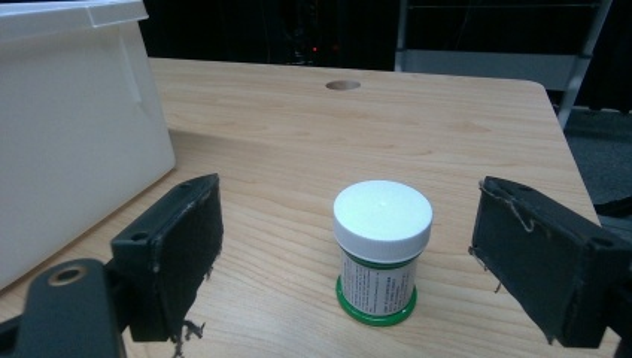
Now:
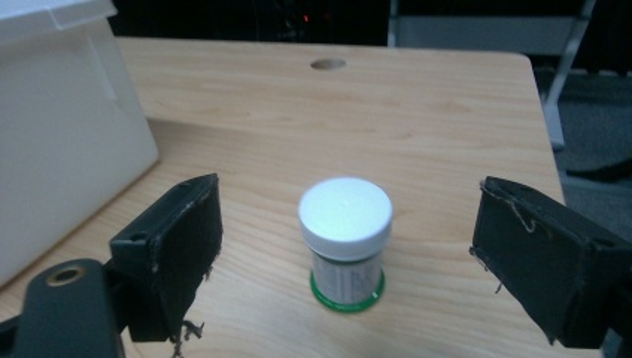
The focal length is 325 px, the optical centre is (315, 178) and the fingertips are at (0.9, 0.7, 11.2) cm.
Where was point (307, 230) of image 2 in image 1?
[344, 229]
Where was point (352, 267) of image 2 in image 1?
[389, 272]
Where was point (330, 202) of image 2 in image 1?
[366, 201]
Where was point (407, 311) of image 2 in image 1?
[443, 325]
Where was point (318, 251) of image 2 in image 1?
[353, 252]
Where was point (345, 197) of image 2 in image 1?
[382, 197]
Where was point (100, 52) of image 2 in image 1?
[130, 54]
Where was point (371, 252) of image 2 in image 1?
[412, 255]
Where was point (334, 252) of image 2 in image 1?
[372, 254]
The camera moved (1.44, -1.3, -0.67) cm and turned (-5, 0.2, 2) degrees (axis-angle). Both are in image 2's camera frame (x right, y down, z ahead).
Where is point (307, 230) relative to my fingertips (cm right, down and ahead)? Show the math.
In image 1: (344, 229)
Lens distortion: small
Corrected for the turn = (344, 229) rotated by (5, -0.2, -2) degrees = (344, 199)
Disparity in x = 344 - 307 = 37 px
Pixels from centre = 344 - 315 = 29 px
Depth = (focal length · move right - pixels from centre · move ahead) / disparity = (325 · 1.44 - 29 · (-0.67)) / 37 = (468 - (-19.43)) / 37 = 487.43 / 37 = 13.2 cm
Right of the camera = (x - centre x) · depth / focal length = (307 - 315) · 13.2 / 325 = -0.3 cm
Down from the camera = (y - centre y) · depth / focal length = (230 - 178) · 13.2 / 325 = 2.1 cm
From the fingertips = (right, down, depth) - fingertips = (-0.3, 2.1, 13.2) - (0.9, 0.7, 11.2) = (-1.2, 1.4, 2.0) cm
Between the fingers? no
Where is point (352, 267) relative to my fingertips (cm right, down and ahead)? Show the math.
In image 1: (389, 272)
Lens distortion: small
Corrected for the turn = (389, 272) rotated by (5, -0.2, -2) degrees = (389, 239)
Disparity in x = 389 - 352 = 37 px
Pixels from centre = 389 - 315 = 74 px
Depth = (focal length · move right - pixels from centre · move ahead) / disparity = (325 · 1.44 - 74 · (-0.67)) / 37 = (468 - (-49.58)) / 37 = 517.58 / 37 = 14.0 cm
Right of the camera = (x - centre x) · depth / focal length = (352 - 315) · 14.0 / 325 = 1.6 cm
Down from the camera = (y - centre y) · depth / focal length = (267 - 178) · 14.0 / 325 = 3.8 cm
From the fingertips = (right, down, depth) - fingertips = (1.6, 3.8, 14.0) - (0.9, 0.7, 11.2) = (0.7, 3.1, 2.8) cm
Between the fingers? no
